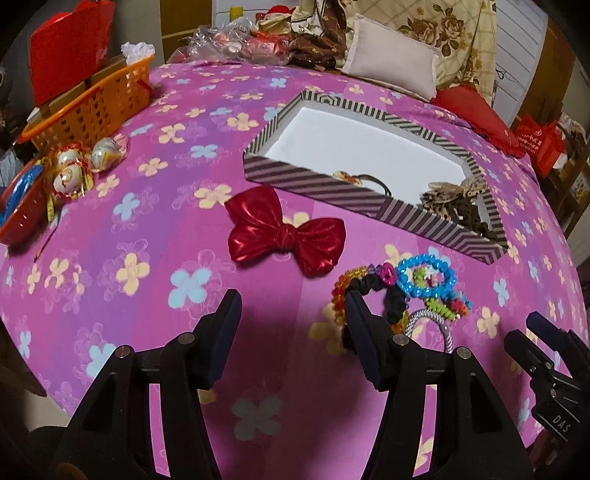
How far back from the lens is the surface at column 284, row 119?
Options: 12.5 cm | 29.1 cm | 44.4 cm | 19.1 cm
29.1 cm

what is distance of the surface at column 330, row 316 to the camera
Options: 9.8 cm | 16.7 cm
16.7 cm

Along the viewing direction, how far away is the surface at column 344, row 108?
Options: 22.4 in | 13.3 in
13.3 in

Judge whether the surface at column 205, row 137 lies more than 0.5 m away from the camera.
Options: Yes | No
No

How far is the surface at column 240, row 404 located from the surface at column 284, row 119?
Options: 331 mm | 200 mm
331 mm

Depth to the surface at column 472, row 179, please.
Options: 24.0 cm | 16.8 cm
24.0 cm

